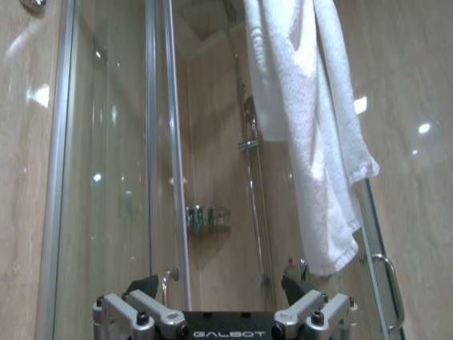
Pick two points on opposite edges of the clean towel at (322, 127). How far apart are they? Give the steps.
Actual span ~ 19.1 cm
Opposite edges: (277, 140), (357, 118)
Span in the image = sqrt((357 - 277)**2 + (140 - 118)**2) = 83 px
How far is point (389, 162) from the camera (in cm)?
111.4
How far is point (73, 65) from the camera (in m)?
0.92
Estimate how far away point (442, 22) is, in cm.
111.2
